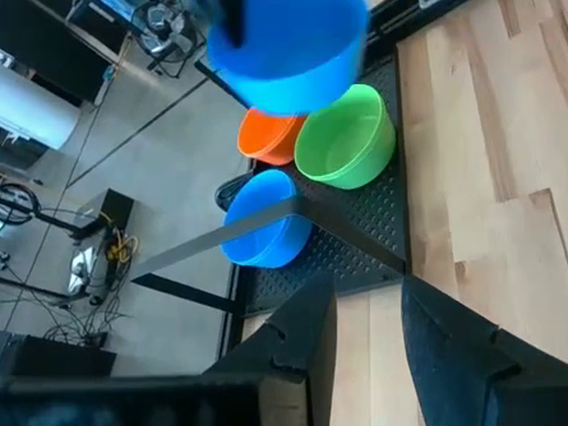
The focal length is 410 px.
### In the camera's picture, would you move the gripper up or down to point at the blue bowl at (285, 21)?
Up

### Operator check: the blue bowl at (285, 21) left or right of TCP?
Left

### Given the gripper's current pointing direction, how far ahead of the fingertips is the green mini bowl at (345, 144)?
40.5 cm

### How far must you still advance to be level with the blue bowl at (285, 21)?
26.2 cm

